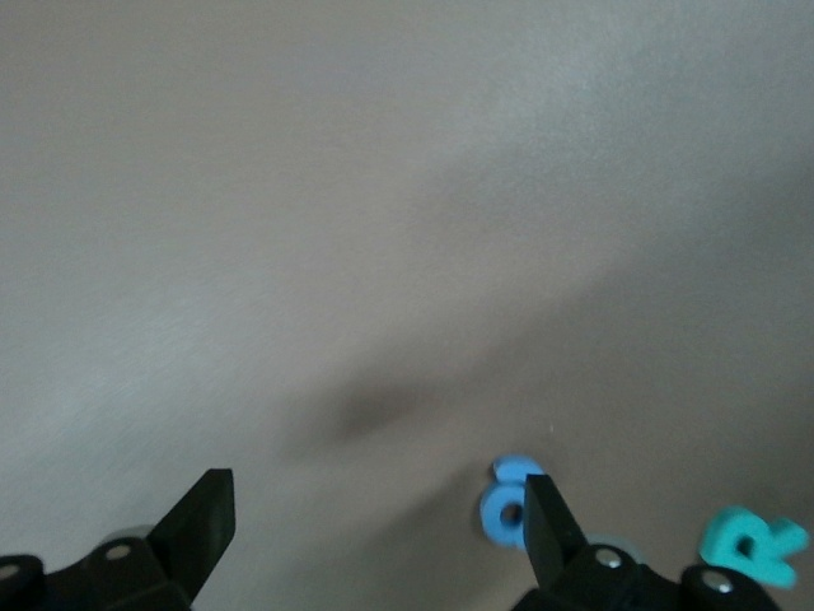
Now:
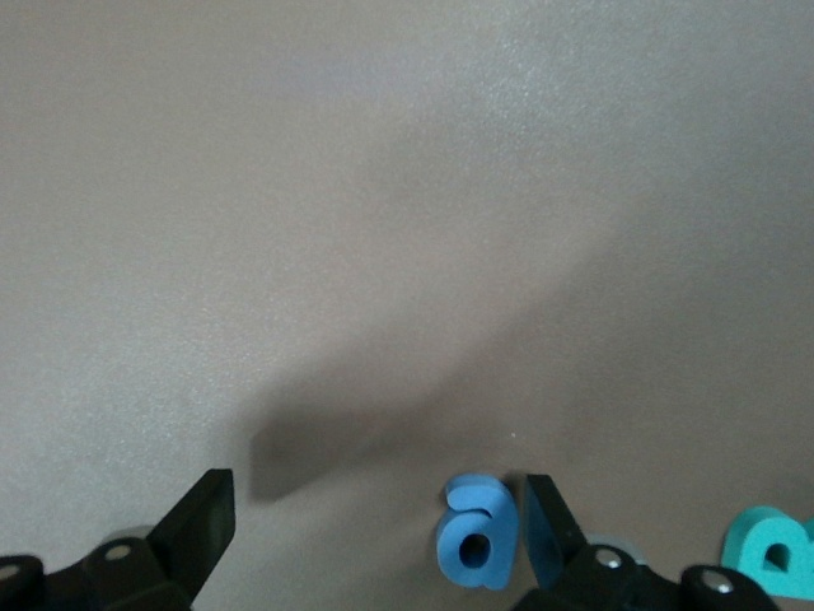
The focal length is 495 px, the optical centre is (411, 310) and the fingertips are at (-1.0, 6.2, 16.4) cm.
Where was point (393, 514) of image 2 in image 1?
[443, 481]
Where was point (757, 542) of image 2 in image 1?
[730, 535]
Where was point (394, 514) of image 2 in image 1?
[444, 481]
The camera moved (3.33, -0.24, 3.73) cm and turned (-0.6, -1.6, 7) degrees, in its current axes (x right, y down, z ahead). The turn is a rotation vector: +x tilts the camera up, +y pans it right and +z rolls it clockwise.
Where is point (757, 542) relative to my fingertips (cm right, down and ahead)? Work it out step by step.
In image 1: (730, 535)
Lens distortion: small
Without the rotation = (730, 535) rotated by (0.6, 1.6, -7) degrees = (774, 491)
Shift in y = 491 − 542 = -51 px
Pixels from centre = 491 − 310 = 181 px
Depth = (focal length × move down − pixels from centre × move ahead) / shift = (495 × (-0.24) − 181 × 3.73) / (-51) = (-118.8 − 675.13) / (-51) = -793.93 / (-51) = 15.6 cm
Right of the camera ≈ 11.1 cm
Down from the camera ≈ 7.4 cm
Offset = (right, down, depth) − fingertips = (11.1, 7.4, 15.6) − (-1.0, 6.2, 16.4) = (12.1, 1.2, -0.8) cm
Between the fingers? no
